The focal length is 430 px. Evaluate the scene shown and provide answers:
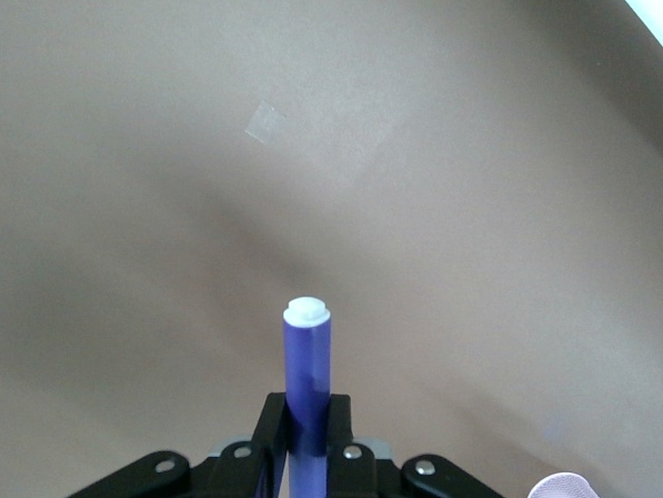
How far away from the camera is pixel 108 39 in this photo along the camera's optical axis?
1.139ft

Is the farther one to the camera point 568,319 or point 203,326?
point 568,319

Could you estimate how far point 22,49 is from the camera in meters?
0.344

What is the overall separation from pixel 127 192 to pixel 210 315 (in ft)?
0.439

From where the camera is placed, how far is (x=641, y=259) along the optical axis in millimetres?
435

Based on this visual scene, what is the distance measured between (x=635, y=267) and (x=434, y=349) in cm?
22.4

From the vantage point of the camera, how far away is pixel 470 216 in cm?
40.9

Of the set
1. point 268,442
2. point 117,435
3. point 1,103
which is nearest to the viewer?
point 268,442

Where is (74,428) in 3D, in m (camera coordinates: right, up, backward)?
(-0.260, -0.182, -0.431)

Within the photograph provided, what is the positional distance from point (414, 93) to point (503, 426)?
1.207 ft

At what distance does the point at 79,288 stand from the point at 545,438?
520 mm

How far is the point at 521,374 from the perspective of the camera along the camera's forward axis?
459 mm

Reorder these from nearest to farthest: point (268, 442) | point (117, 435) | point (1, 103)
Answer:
point (268, 442) < point (1, 103) < point (117, 435)

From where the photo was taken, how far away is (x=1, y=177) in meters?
0.366

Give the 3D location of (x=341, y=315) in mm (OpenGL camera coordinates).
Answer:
(10, -65, -424)

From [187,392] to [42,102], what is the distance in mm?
291

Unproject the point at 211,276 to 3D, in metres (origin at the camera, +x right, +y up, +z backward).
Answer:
(-0.112, -0.026, -0.403)

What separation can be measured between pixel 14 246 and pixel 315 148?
0.924ft

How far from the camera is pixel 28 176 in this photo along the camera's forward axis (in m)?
0.368

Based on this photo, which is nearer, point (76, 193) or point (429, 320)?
point (76, 193)

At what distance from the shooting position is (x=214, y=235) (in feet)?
1.292

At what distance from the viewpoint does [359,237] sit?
1.330 ft
